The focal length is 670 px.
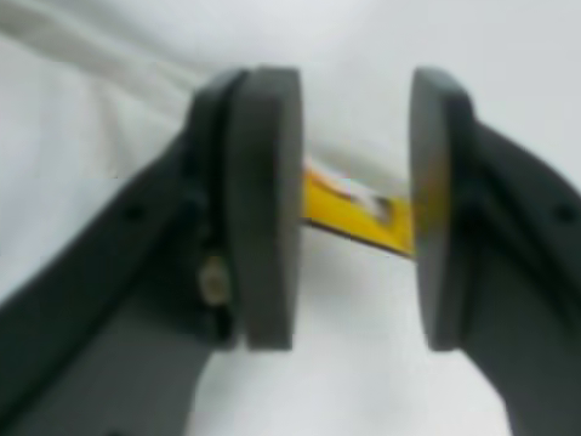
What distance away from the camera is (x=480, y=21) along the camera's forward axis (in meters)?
0.247

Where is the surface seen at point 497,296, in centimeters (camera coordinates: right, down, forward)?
(2.7, 1.0, 8.5)

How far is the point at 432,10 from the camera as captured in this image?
0.248 metres

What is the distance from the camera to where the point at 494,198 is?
0.280ft

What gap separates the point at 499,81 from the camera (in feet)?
0.802

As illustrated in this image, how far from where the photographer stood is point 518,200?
81mm

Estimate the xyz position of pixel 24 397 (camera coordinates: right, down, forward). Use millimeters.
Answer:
(-22, 15, 60)

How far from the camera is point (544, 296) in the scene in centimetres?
7.2

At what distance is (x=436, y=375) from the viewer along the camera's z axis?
23.8 cm

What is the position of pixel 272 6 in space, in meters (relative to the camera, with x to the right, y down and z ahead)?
(-0.007, -0.082, 0.252)

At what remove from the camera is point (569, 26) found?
0.801ft

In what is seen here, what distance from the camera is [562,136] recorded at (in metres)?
0.241
